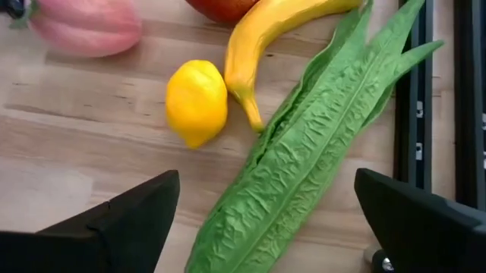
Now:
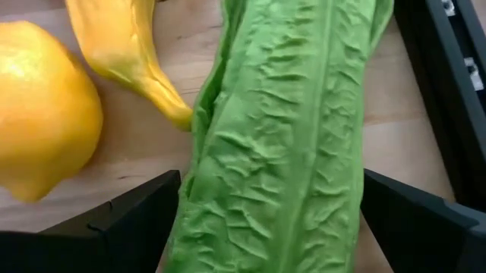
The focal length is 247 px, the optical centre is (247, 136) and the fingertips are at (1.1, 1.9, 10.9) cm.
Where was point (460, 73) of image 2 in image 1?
[411, 149]
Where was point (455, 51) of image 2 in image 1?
[413, 136]
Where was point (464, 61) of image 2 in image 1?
[416, 143]
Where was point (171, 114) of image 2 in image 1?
[254, 123]
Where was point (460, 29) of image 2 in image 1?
[421, 126]
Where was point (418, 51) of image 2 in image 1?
[399, 129]
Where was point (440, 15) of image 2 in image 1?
[413, 115]
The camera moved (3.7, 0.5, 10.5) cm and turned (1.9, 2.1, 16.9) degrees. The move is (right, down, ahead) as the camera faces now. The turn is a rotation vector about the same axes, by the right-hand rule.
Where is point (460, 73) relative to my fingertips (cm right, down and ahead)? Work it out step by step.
Same point in image 1: (411, 149)
Lens distortion: small
Without the rotation = (411, 149) rotated by (-1.9, -2.1, -16.9) degrees = (396, 111)
Shift in x = 396 - 460 = -64 px
Pixels from centre = 396 - 247 = 149 px
Depth = (focal length * move right - pixels from centre * move ahead) / shift = (247 * 3.7 - 149 * 10.5) / (-64) = (913.9 - 1564.5) / (-64) = -650.6 / (-64) = 10.2 cm
Right of the camera = (x - centre x) * depth / focal length = (460 - 247) * 10.2 / 247 = 8.8 cm
Down from the camera = (y - centre y) * depth / focal length = (73 - 136) * 10.2 / 247 = -2.6 cm
Offset = (right, down, depth) - fingertips = (8.8, -2.6, 10.2) - (1.1, 1.9, 10.9) = (7.7, -4.5, -0.7) cm
Is that point where the fingertips would close? no
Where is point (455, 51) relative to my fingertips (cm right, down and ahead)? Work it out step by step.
Same point in image 1: (413, 136)
Lens distortion: small
Without the rotation = (413, 136) rotated by (-1.9, -2.1, -16.9) degrees = (394, 98)
Shift in x = 394 - 455 = -61 px
Pixels from centre = 394 - 247 = 147 px
Depth = (focal length * move right - pixels from centre * move ahead) / shift = (247 * 3.7 - 147 * 10.5) / (-61) = (913.9 - 1543.5) / (-61) = -629.6 / (-61) = 10.3 cm
Right of the camera = (x - centre x) * depth / focal length = (455 - 247) * 10.3 / 247 = 8.7 cm
Down from the camera = (y - centre y) * depth / focal length = (51 - 136) * 10.3 / 247 = -3.5 cm
Offset = (right, down, depth) - fingertips = (8.7, -3.5, 10.3) - (1.1, 1.9, 10.9) = (7.6, -5.4, -0.6) cm
Is that point where the fingertips would close? no
